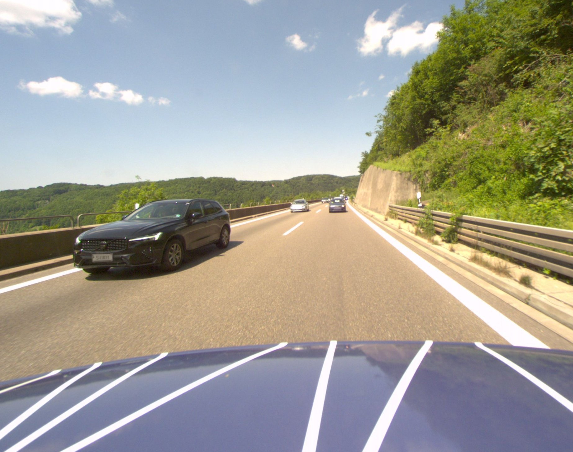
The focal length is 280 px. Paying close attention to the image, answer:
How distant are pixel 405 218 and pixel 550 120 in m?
6.70

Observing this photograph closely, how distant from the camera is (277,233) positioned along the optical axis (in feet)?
45.5

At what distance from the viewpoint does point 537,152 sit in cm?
688

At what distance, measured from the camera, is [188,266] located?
7.91m

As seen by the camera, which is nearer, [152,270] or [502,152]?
[152,270]

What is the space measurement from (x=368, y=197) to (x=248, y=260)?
2641 cm

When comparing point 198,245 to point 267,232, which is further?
point 267,232

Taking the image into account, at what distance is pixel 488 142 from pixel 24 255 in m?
18.1

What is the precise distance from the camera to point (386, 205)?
18.7m

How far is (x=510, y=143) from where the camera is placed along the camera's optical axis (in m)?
10.2

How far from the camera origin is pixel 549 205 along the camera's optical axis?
567 centimetres

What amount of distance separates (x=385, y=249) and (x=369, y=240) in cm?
165

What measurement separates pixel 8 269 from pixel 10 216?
8.33 meters

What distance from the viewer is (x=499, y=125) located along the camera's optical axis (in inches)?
515

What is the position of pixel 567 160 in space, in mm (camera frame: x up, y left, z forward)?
(1672, -7316, 6100)

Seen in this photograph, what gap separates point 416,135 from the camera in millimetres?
32635

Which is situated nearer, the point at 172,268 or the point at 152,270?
the point at 152,270

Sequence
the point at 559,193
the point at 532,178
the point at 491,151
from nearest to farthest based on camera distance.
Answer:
the point at 559,193 → the point at 532,178 → the point at 491,151

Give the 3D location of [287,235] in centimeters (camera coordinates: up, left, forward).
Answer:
(-41, -15, 1287)

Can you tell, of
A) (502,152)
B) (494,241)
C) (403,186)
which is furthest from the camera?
(403,186)

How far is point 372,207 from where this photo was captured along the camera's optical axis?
83.8 ft

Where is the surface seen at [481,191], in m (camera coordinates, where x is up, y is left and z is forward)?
(1.44, -8.33, 10.69)

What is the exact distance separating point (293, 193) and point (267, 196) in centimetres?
1817
